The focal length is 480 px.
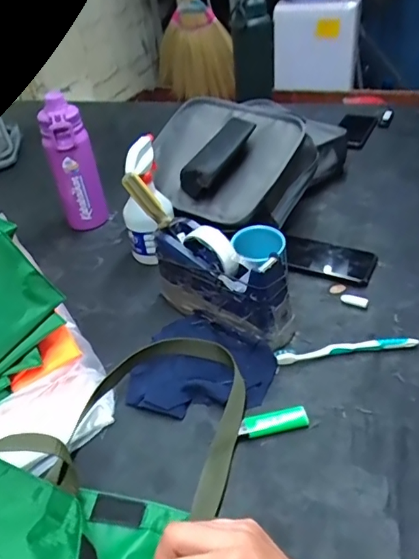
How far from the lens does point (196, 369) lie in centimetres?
58.7

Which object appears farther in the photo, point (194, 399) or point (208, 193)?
point (208, 193)

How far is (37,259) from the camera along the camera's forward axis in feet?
2.680

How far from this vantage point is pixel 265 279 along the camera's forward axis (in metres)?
0.568

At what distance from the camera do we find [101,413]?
0.558 metres

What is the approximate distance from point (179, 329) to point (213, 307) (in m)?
0.057

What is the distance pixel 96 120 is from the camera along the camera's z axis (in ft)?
5.045

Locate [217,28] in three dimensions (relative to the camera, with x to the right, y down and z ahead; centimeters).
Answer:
(3.0, -91.9, 175.1)

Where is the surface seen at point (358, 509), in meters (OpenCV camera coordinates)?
(0.138, 0.213, 0.450)

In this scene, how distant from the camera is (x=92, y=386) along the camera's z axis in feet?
1.886

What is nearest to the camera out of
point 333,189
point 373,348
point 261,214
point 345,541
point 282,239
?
point 345,541

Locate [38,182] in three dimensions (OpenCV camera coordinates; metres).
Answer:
(-0.381, -0.215, 1.069)

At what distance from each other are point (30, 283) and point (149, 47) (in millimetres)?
2090

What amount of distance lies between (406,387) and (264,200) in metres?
0.334

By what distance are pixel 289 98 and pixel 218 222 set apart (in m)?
1.318

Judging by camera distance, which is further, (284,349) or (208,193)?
(208,193)

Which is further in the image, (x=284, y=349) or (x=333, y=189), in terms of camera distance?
(x=333, y=189)

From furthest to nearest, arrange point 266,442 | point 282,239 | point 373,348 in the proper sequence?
point 282,239, point 373,348, point 266,442

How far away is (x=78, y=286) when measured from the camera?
2.494ft

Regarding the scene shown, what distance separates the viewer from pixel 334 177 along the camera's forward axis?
916mm

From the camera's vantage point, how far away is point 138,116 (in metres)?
1.494

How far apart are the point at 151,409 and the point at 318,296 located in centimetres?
28.9

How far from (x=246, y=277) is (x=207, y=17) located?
1.619 metres
